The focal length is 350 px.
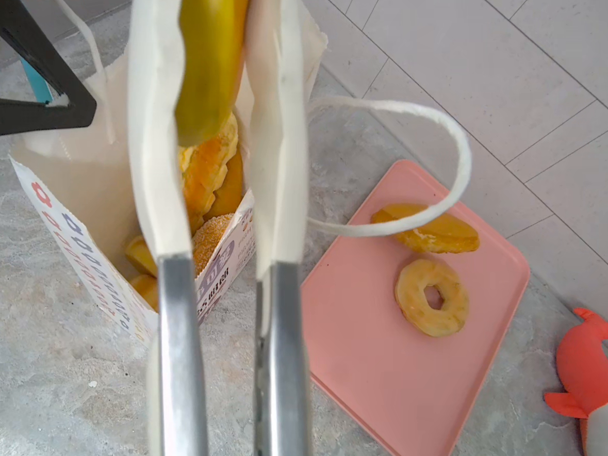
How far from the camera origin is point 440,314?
0.507m

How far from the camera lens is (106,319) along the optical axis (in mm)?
372

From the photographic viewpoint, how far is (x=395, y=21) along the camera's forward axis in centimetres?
59.6

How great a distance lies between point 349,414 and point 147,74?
434 millimetres

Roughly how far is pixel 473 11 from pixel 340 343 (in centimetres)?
43.6

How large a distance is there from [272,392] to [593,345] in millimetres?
654

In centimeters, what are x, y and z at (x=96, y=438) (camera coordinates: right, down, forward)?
(-22.3, 21.3, 31.8)

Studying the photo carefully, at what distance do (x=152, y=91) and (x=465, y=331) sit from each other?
0.566 metres

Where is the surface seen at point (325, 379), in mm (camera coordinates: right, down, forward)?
(26, 182, 438)

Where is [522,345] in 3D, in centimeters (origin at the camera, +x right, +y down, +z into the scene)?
(31.8, 16.9, 57.7)

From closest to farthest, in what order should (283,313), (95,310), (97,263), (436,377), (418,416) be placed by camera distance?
(283,313) → (97,263) → (95,310) → (418,416) → (436,377)

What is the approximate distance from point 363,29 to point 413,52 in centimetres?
8.9

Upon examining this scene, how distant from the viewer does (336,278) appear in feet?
1.649

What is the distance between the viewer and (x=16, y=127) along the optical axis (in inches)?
6.09

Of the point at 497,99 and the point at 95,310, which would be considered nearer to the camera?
the point at 95,310

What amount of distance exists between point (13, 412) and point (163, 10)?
42.3 cm

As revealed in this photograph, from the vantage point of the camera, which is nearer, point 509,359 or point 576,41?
point 576,41

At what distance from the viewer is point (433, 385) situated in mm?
491

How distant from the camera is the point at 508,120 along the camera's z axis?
22.82 inches

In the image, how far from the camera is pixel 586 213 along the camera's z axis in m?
0.584

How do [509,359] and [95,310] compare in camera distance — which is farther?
[509,359]

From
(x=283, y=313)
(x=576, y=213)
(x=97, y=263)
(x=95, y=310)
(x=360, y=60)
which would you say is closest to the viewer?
(x=283, y=313)

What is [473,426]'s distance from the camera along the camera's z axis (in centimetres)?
49.2
